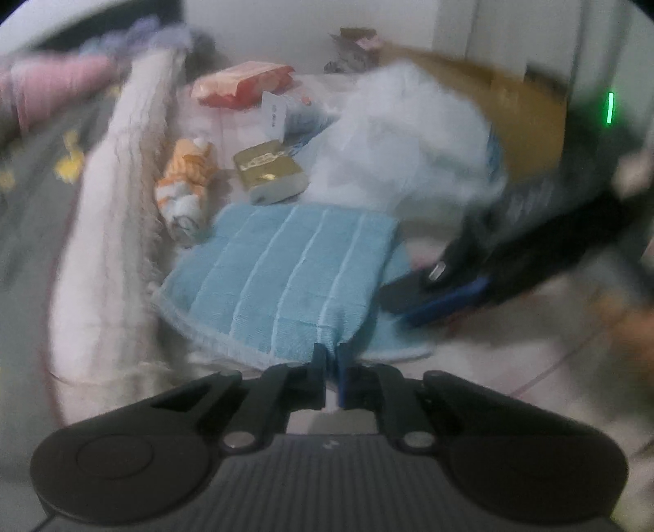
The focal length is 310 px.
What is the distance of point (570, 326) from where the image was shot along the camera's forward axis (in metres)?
0.214

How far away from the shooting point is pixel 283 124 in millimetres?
338

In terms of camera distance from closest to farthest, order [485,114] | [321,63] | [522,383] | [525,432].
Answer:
[525,432] → [522,383] → [485,114] → [321,63]

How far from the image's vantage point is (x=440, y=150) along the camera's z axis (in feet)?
0.691

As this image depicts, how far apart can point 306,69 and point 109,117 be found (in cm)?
180.1

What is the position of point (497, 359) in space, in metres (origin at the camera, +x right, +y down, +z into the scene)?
(0.121, 0.060, 0.193)

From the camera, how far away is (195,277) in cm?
20.2

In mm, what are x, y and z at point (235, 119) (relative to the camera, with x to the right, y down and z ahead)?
(-151, -249, 416)

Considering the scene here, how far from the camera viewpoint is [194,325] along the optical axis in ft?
0.577

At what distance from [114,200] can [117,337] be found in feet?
0.406

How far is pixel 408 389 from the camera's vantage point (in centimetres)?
8.5

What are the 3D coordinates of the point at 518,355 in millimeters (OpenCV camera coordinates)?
(143, 59, 195)

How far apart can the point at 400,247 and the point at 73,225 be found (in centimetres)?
25.8

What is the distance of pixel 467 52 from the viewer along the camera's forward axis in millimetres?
1327

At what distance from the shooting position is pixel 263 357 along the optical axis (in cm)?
16.7

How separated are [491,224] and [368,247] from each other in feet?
0.376

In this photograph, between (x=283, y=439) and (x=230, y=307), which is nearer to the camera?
(x=283, y=439)

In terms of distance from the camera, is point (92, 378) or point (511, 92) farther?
point (511, 92)

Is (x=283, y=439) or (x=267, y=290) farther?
(x=267, y=290)

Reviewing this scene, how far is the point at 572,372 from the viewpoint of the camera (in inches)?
7.27

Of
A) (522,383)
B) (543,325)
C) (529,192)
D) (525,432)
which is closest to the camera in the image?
(525,432)

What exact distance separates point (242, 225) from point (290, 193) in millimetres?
66

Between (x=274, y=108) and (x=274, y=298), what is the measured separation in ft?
0.903
